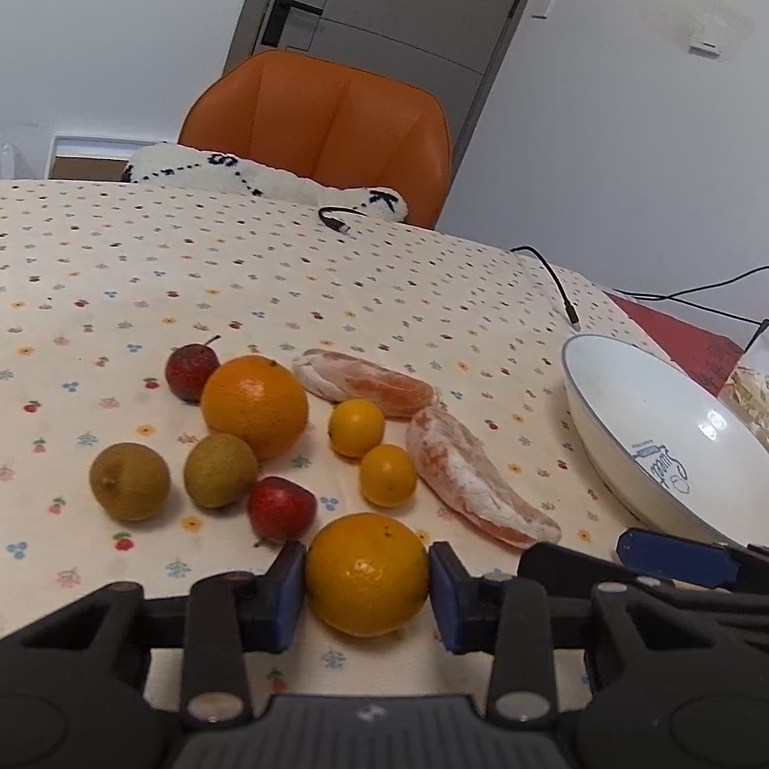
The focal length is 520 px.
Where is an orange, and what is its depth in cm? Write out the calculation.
Pixel: (252, 399)
Endpoints: (210, 376), (303, 431)
Size in the image = √((303 − 210)² + (431 − 376)²) = 108 px
Actual size ≈ 4.2 cm
Depth = focal length × actual size ÷ size in the image = 520 × 4.2 ÷ 108 = 20.2 cm
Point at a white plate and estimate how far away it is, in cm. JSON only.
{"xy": [682, 463], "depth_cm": 31.9}
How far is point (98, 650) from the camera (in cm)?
7.0
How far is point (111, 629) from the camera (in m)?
0.08
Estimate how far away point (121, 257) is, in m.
0.30
